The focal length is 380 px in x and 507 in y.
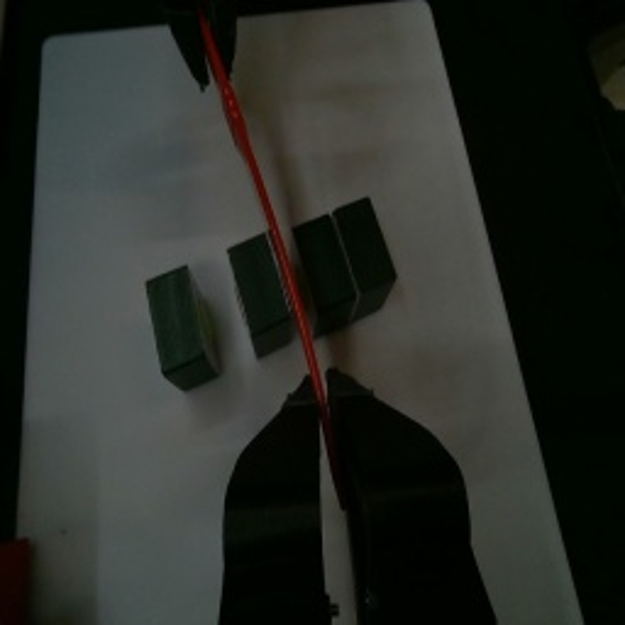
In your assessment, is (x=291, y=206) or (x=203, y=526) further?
(x=291, y=206)

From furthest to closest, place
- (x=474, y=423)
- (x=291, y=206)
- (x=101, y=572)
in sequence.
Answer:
(x=291, y=206) → (x=474, y=423) → (x=101, y=572)

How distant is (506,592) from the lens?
7.09 inches

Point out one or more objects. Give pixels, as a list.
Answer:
- knife (277,233)

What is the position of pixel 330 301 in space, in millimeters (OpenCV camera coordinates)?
(8, -6, 176)

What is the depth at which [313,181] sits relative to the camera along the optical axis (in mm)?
226

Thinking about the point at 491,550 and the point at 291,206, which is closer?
the point at 491,550

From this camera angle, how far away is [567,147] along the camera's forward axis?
0.245m

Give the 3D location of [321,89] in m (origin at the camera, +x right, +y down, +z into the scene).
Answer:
(0.005, -0.112, 0.243)

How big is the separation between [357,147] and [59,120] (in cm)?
18.3

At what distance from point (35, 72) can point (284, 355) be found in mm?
211

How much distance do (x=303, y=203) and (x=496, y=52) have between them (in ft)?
0.541

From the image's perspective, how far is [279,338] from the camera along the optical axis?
18.6 centimetres

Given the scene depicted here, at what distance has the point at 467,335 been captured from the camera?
8.24 inches

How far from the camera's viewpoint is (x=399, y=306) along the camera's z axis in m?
0.211

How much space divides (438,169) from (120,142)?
0.195 m

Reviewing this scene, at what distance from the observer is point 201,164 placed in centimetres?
22.5

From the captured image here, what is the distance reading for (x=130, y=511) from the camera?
18.0 centimetres
